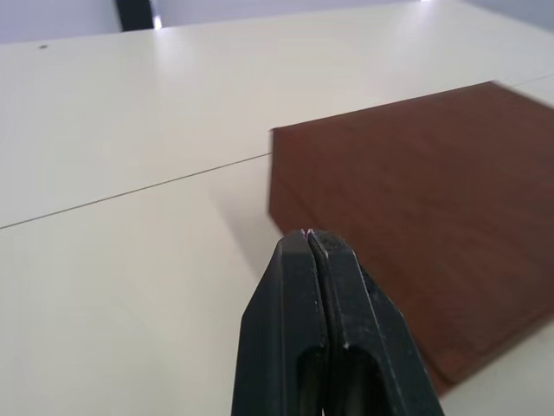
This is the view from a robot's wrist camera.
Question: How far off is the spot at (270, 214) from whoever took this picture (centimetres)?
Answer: 26.0 centimetres.

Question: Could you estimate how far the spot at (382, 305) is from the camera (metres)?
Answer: 0.065 metres.

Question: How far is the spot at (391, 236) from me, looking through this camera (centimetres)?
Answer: 14.6 centimetres.

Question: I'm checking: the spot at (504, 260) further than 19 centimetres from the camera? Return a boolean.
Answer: False

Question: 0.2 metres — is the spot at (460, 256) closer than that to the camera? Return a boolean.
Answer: True

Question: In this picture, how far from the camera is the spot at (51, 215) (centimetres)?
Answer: 26.9 centimetres.

